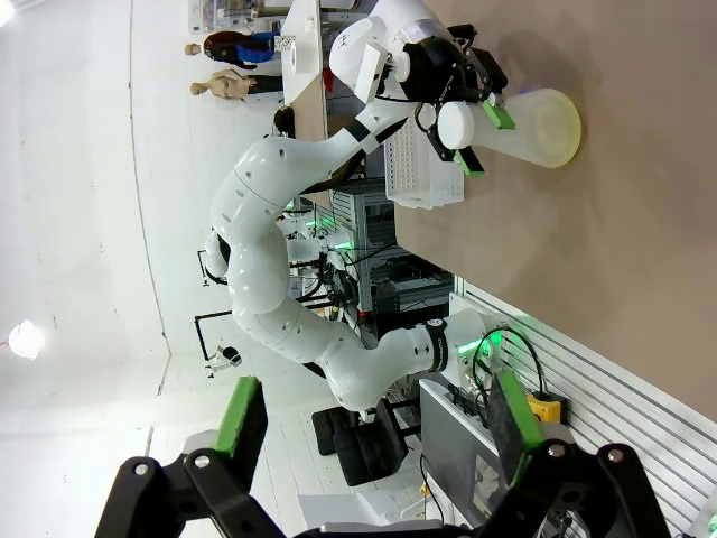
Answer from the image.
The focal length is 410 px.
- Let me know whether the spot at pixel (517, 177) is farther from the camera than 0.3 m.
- Yep
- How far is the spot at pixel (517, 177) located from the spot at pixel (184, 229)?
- Approximately 3.71 m
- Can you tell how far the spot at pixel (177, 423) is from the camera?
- Approximately 3.25 m
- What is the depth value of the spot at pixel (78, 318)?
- Approximately 3.57 m
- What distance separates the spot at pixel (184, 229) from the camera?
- Approximately 3.70 m
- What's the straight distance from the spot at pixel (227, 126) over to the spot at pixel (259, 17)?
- Approximately 1.11 m
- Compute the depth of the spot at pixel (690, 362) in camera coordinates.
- Approximately 0.32 m
